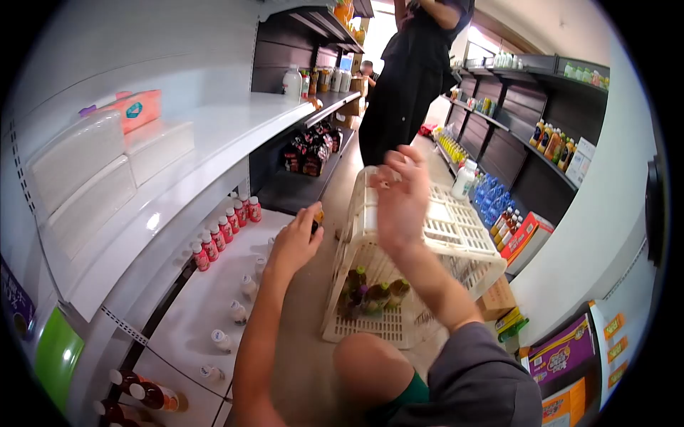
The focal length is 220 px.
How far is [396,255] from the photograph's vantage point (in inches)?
10.52

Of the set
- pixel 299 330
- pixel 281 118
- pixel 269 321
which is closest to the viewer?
pixel 269 321

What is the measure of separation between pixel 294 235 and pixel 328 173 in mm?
1096

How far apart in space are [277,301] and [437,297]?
0.265 m

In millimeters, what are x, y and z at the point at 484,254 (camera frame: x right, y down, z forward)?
(355, 99, 402)

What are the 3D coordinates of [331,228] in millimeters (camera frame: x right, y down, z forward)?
(15, 100, 1229)

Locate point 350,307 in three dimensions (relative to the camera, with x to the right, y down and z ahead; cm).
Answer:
(8.7, 39.3, 82.8)

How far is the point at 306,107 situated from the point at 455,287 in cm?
63.8

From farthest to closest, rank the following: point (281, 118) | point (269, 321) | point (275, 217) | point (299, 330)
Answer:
1. point (275, 217)
2. point (299, 330)
3. point (281, 118)
4. point (269, 321)

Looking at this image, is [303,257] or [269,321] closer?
[269,321]

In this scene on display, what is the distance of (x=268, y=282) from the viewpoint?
0.364 meters

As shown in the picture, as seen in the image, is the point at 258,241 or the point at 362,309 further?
the point at 258,241

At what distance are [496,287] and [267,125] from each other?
4.243ft

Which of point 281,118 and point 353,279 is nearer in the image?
point 281,118

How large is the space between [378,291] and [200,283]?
2.263ft

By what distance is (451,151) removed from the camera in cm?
227.9

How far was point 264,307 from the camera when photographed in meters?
0.340

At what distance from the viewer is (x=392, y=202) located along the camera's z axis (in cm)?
28.7

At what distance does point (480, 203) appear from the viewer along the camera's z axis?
1488 millimetres

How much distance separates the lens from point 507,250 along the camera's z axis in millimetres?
1017

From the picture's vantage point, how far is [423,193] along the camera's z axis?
0.244 metres

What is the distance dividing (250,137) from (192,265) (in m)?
0.807

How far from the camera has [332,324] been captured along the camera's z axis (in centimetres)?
80.0
